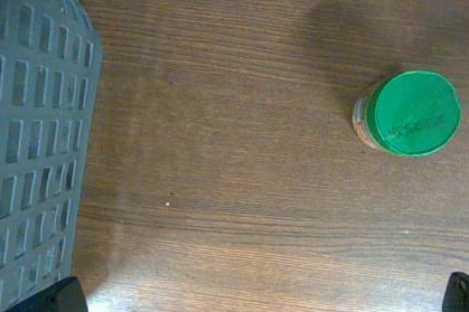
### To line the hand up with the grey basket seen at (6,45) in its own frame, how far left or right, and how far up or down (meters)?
Left: 0.152 meters and up: 0.044 meters.

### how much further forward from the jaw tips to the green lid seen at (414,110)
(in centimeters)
19.8 centimeters.

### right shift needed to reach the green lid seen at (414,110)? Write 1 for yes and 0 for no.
1

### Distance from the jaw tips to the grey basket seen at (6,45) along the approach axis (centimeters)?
14.8 centimeters.

